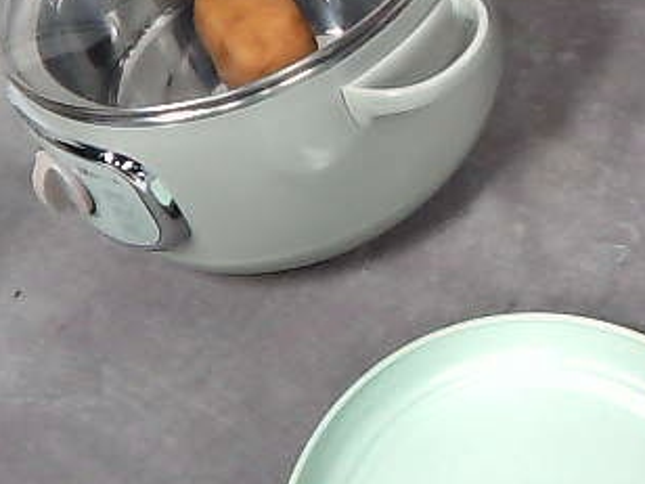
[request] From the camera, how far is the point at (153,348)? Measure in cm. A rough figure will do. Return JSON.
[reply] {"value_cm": 49}
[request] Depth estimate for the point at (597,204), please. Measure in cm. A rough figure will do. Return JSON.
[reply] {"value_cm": 47}
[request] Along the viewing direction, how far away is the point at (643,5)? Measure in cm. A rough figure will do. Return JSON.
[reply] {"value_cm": 53}
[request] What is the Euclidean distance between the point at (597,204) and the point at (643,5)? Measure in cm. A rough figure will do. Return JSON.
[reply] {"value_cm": 14}
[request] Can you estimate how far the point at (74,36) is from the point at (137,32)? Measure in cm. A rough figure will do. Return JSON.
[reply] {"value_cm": 4}
